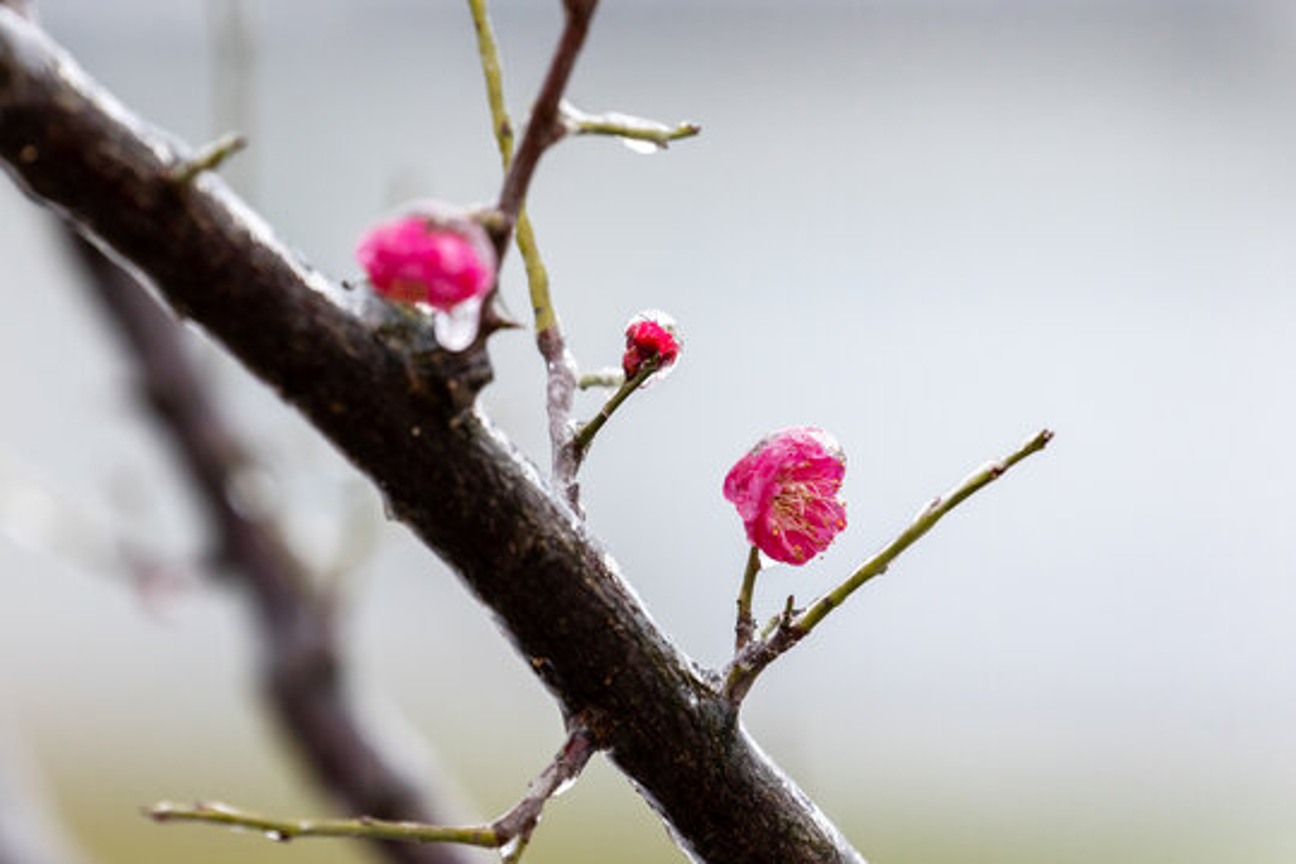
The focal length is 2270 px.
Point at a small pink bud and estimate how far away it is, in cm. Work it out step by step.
Position in the image: (428, 260)
Edges: (356, 253), (493, 267)
Size in the image = √((493 − 356)² + (267 − 253)²) = 138 px
True size ≈ 1.8 cm
Depth = focal length × true size ÷ size in the image = 2270 × 1.8 ÷ 138 = 29.6 cm
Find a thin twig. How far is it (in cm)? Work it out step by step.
Position in the image: (320, 826)
Edges: (145, 812), (500, 841)
Size in the image = √((500 − 145)² + (841 − 812)²) = 356 px
True size ≈ 4.6 cm
Depth = focal length × true size ÷ size in the image = 2270 × 4.6 ÷ 356 = 29.3 cm
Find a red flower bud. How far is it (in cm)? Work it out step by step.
Position in the image: (790, 493)
Edges: (783, 560), (798, 428)
Size in the image = √((798 − 783)² + (560 − 428)²) = 133 px
True size ≈ 2.1 cm
Depth = focal length × true size ÷ size in the image = 2270 × 2.1 ÷ 133 = 35.8 cm
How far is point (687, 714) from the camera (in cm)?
33.1
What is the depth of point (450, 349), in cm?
30.1
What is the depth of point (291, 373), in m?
0.296
